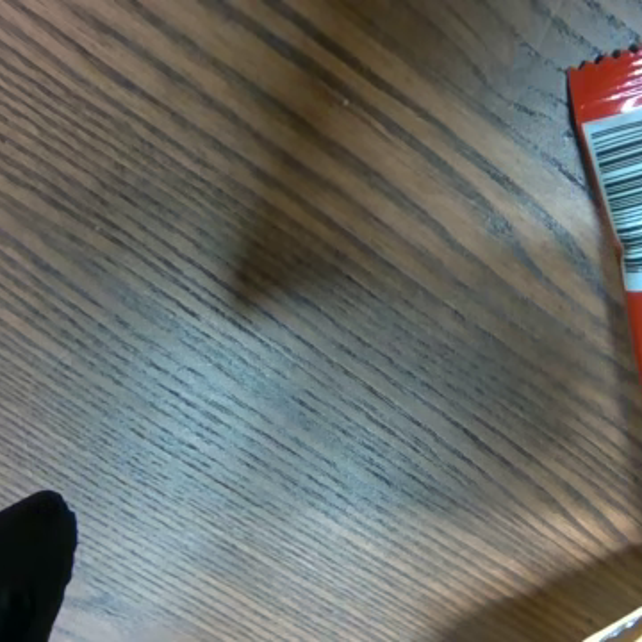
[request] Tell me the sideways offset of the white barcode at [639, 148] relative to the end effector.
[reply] Right: 4.9 cm
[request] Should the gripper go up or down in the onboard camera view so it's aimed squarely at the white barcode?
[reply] Up
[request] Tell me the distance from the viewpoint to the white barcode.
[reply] 10.3 cm
